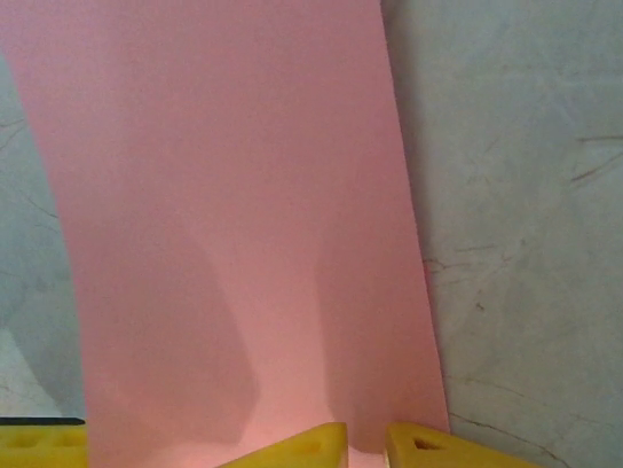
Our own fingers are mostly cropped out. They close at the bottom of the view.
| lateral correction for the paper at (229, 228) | left: 1.1 in |
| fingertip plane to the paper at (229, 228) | 0.7 in |
